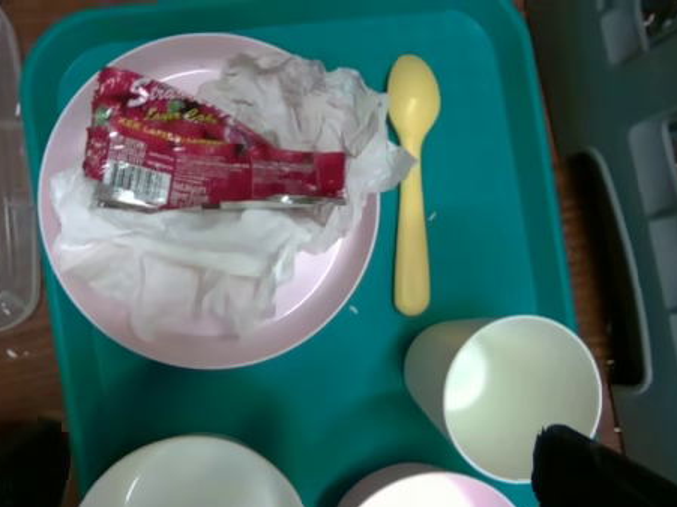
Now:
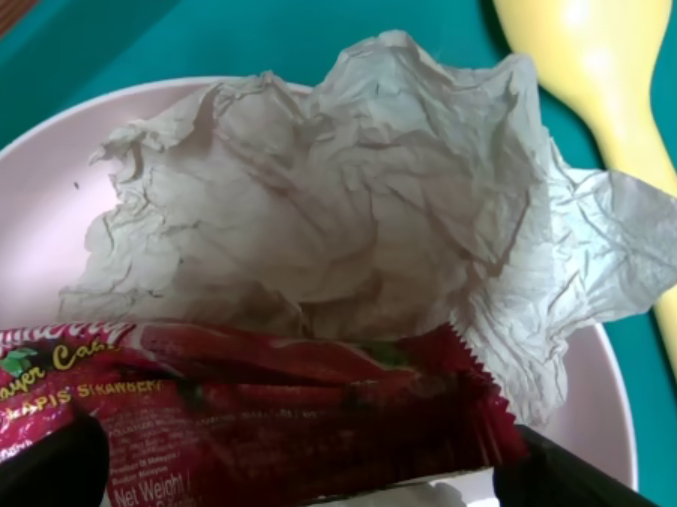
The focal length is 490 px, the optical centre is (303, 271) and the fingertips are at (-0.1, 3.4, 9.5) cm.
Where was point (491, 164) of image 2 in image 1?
[367, 124]
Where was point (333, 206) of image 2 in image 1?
[309, 121]
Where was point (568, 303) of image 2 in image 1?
[371, 183]
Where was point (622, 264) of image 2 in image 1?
[391, 176]
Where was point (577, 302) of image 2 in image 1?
[374, 183]
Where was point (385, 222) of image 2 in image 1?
[324, 134]
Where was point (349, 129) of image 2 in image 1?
[327, 95]
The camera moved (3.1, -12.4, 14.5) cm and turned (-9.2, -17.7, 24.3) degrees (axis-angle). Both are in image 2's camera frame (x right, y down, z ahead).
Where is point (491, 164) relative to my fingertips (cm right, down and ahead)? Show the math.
In image 1: (367, 124)
Lens distortion: small
Corrected for the turn = (367, 124) rotated by (9.2, 17.7, -24.3) degrees = (441, -30)
Shift in y = -30 - 164 = -194 px
Pixels from centre = -30 - 271 = -301 px
Depth = (focal length * move down - pixels from centre * move ahead) / shift = (490 * (-12.4) - (-301) * 14.5) / (-194) = (-6076 - (-4364.5)) / (-194) = -1711.5 / (-194) = 8.8 cm
Right of the camera = (x - centre x) * depth / focal length = (491 - 303) * 8.8 / 490 = 3.4 cm
Down from the camera = (y - centre y) * depth / focal length = (164 - 271) * 8.8 / 490 = -1.9 cm
Offset = (right, down, depth) - fingertips = (3.4, -1.9, 8.8) - (-0.1, 3.4, 9.5) = (3.5, -5.3, -0.7) cm
Would closing now pinch that exact spot? no
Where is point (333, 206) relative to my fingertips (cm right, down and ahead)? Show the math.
In image 1: (309, 121)
Lens distortion: small
Corrected for the turn = (309, 121) rotated by (9.2, 17.7, -24.3) degrees = (379, 4)
Shift in y = 4 - 206 = -202 px
Pixels from centre = 4 - 271 = -267 px
Depth = (focal length * move down - pixels from centre * move ahead) / shift = (490 * (-12.4) - (-267) * 14.5) / (-202) = (-6076 - (-3871.5)) / (-202) = -2204.5 / (-202) = 10.9 cm
Right of the camera = (x - centre x) * depth / focal length = (333 - 303) * 10.9 / 490 = 0.7 cm
Down from the camera = (y - centre y) * depth / focal length = (206 - 271) * 10.9 / 490 = -1.4 cm
Offset = (right, down, depth) - fingertips = (0.7, -1.4, 10.9) - (-0.1, 3.4, 9.5) = (0.8, -4.8, 1.4) cm
Would closing now pinch that exact spot? no
